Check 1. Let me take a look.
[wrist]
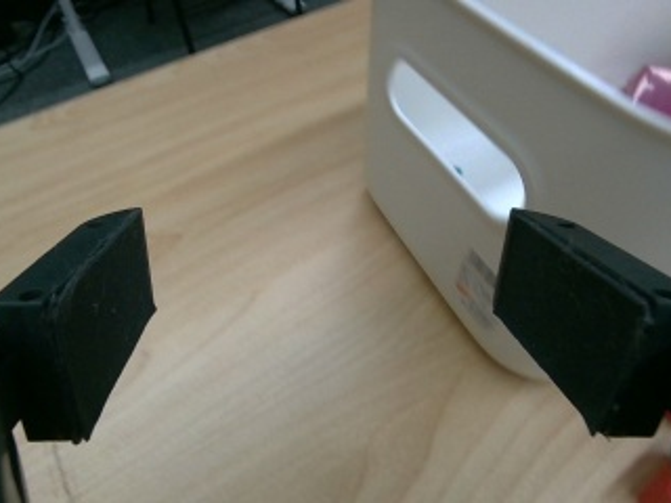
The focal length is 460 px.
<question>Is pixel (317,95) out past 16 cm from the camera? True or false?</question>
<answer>True</answer>
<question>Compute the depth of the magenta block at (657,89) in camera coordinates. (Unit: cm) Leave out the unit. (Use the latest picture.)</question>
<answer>31.4</answer>
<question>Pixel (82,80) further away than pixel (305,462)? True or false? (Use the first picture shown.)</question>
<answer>True</answer>
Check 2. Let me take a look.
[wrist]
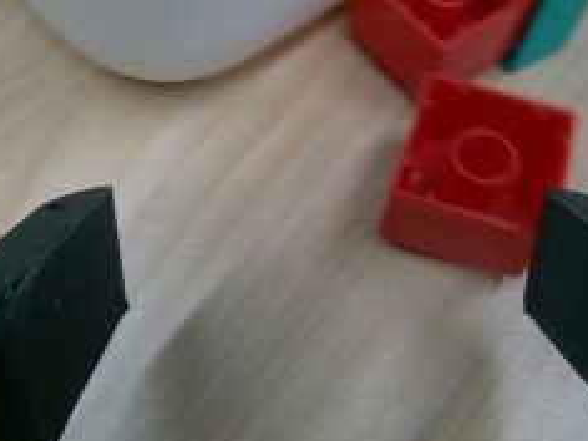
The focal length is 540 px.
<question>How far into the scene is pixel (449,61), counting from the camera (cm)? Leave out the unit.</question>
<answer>12.7</answer>
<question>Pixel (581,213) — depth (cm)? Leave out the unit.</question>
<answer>8.6</answer>
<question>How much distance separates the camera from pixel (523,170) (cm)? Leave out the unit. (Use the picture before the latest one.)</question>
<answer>14.6</answer>
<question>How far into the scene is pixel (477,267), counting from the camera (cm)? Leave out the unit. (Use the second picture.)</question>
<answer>12.0</answer>
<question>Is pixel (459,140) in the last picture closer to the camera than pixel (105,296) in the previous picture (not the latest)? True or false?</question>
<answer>False</answer>
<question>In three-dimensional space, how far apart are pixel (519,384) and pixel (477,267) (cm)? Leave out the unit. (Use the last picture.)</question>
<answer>2.6</answer>
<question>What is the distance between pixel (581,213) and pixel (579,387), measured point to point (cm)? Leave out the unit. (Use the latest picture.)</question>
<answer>4.3</answer>
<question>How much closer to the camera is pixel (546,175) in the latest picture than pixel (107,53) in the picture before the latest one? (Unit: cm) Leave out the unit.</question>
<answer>155.6</answer>
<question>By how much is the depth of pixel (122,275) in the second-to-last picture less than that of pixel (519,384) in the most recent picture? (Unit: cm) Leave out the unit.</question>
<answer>2.4</answer>
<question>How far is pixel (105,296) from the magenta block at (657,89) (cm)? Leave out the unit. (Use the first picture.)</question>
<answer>36.2</answer>
